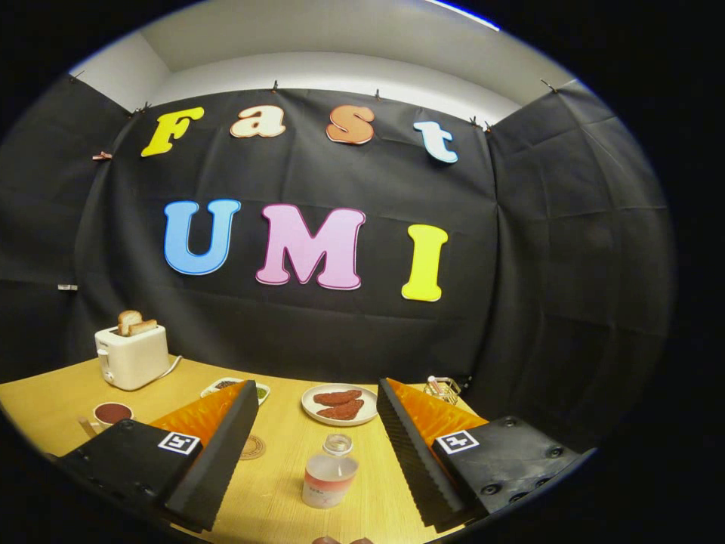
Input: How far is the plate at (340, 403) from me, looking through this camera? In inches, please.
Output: ~20.6 inches
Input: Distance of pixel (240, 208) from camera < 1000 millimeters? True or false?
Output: True
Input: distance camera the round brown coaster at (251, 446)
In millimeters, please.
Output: ~310 millimeters
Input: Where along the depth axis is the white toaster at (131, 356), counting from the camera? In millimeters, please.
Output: ~367 millimeters
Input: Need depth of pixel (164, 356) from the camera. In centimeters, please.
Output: ~50.3 centimeters
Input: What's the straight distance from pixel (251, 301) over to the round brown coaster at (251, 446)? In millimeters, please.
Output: ~549 millimeters
